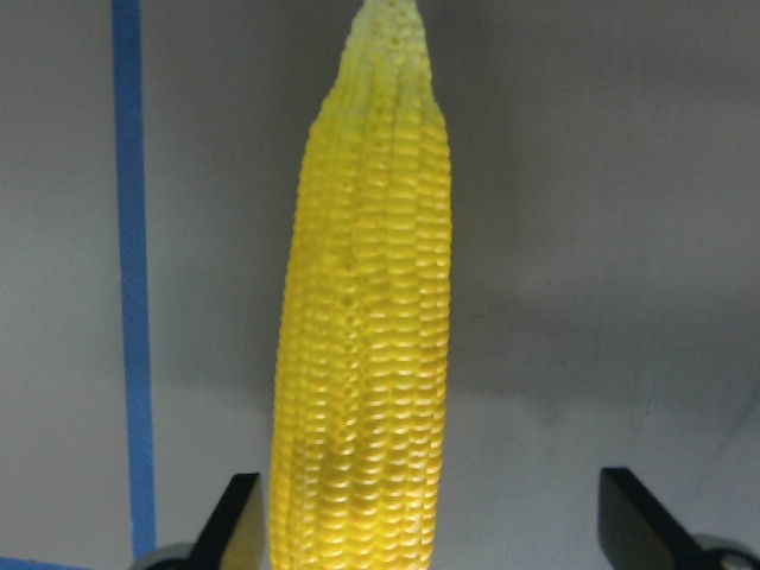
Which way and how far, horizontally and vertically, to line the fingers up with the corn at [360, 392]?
Roughly 18 mm left and 32 mm up.
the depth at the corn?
About 141 mm from the camera.
